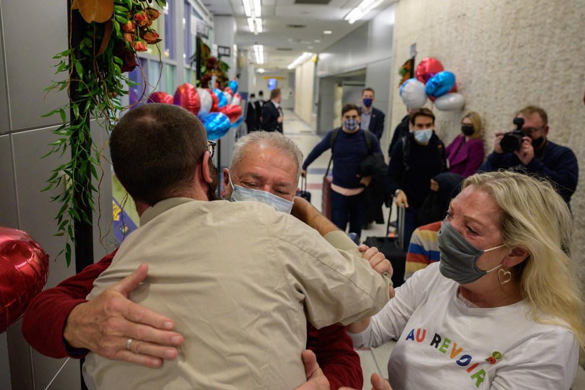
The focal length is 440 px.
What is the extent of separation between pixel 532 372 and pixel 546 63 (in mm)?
3515

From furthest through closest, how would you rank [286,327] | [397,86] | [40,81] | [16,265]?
1. [397,86]
2. [40,81]
3. [16,265]
4. [286,327]

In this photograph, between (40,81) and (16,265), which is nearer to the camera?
(16,265)

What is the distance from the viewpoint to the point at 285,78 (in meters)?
43.4

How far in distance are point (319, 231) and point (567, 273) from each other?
0.80 metres

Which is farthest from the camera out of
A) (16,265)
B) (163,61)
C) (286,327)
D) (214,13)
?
(214,13)

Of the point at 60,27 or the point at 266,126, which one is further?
the point at 266,126

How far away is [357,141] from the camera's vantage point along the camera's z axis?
4.50m

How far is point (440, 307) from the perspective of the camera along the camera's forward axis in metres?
1.48

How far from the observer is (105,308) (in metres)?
0.88

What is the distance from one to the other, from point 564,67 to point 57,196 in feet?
12.4

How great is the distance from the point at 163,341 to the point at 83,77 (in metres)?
1.12

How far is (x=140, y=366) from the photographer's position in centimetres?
86

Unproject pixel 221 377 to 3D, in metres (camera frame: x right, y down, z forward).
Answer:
(-0.13, 0.33, 0.81)

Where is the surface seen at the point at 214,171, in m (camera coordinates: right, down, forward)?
(-0.22, -0.07, 1.28)

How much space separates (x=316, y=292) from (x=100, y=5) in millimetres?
1146

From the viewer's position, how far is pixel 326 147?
4.79m

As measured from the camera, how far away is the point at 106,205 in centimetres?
261

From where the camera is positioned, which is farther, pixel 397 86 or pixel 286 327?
pixel 397 86

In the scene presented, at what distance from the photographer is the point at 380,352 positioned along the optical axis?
3216 millimetres

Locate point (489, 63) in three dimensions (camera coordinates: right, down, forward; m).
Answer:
(2.26, -1.51, 5.10)

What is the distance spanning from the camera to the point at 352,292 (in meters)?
0.96

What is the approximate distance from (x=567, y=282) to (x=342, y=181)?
3198 millimetres
